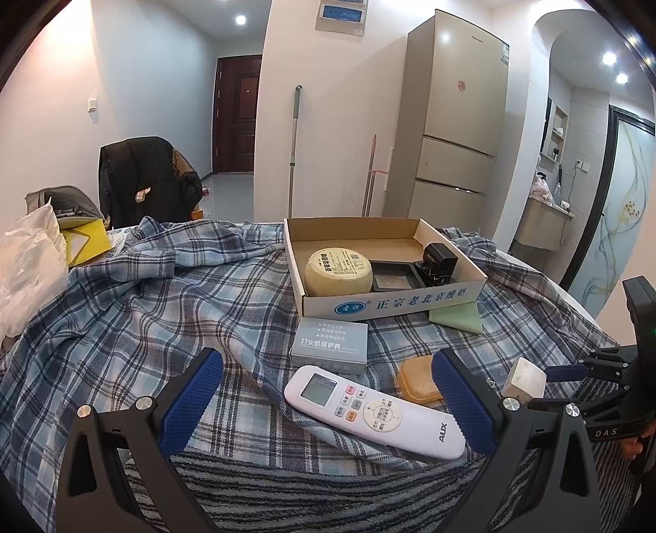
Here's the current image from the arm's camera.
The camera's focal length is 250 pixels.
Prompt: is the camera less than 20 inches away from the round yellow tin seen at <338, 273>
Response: yes

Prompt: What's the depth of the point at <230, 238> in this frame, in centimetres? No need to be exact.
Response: Close to 35 centimetres.

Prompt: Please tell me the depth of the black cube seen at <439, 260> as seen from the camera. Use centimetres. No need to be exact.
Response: 30 centimetres or so.

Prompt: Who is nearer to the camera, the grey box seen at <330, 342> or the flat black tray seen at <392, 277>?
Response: The grey box is closest.

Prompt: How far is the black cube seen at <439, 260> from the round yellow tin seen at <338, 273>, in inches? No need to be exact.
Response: My estimate is 6 inches.

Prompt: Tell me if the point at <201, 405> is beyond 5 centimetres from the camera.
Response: yes

